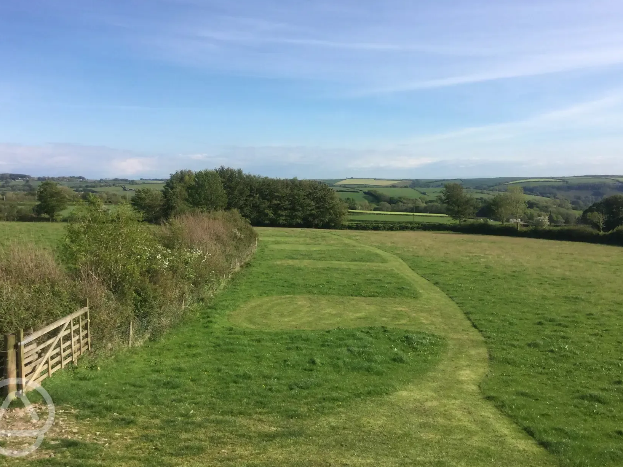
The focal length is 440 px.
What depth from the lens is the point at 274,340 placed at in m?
18.8

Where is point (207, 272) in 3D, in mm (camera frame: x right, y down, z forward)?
(-6208, 2327, 26052)

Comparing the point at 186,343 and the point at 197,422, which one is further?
the point at 186,343

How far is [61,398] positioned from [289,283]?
70.5 ft

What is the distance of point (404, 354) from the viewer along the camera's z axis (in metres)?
17.2

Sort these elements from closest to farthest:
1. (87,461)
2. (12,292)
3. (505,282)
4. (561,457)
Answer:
(87,461) → (561,457) → (12,292) → (505,282)

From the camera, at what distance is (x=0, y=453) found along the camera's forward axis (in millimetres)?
7884

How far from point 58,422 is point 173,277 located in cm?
1205

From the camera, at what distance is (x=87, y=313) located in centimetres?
1447

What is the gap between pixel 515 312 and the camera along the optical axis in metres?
24.4

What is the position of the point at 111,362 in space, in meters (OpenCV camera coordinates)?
(-6.74, 4.35, 14.75)

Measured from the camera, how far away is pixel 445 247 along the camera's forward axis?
199ft

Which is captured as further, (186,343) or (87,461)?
(186,343)

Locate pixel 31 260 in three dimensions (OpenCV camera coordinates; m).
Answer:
(-9.28, 0.89, 14.50)

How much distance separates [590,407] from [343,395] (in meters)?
7.13

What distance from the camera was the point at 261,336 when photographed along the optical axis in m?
19.3

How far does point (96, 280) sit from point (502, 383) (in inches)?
575

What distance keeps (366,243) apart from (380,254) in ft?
49.3

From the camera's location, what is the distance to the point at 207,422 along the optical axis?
10580 millimetres

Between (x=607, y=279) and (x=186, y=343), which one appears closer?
(x=186, y=343)

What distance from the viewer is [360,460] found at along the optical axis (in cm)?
907

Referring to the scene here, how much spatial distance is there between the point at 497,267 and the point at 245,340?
31.1 metres

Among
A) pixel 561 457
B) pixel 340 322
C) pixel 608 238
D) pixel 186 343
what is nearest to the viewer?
pixel 561 457
